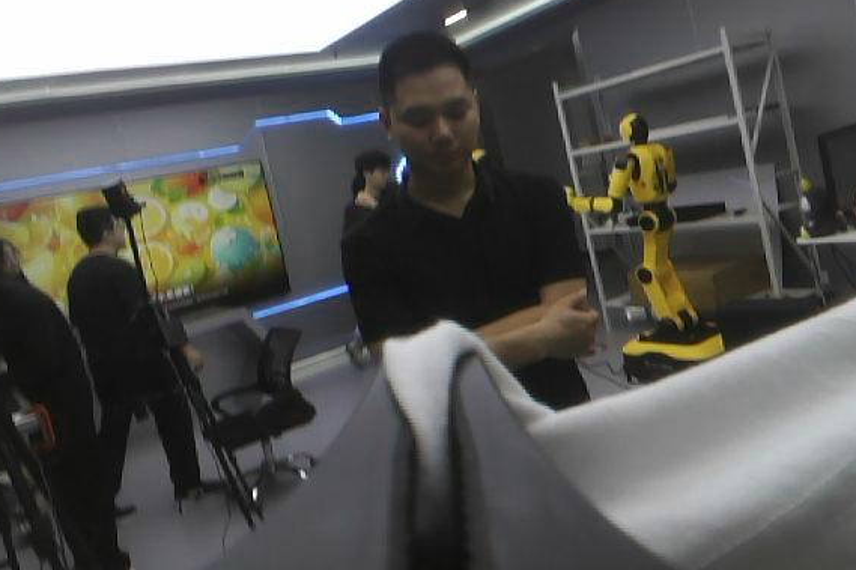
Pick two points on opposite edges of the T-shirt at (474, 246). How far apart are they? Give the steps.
Real size ≈ 39.0 cm
Endpoints: (349, 289), (570, 214)
Size in the image = √((570 − 349)² + (289 − 214)²) = 233 px
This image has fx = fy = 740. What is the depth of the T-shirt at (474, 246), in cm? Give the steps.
Distance = focal length × real size / size in the image = 740 × 39.0 / 233 = 123.9 cm
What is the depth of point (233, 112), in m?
5.699
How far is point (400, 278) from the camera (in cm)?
117.3
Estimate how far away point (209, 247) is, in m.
5.417
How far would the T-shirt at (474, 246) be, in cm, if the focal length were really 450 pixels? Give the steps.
Distance = focal length × real size / size in the image = 450 × 39.0 / 233 = 75.3 cm
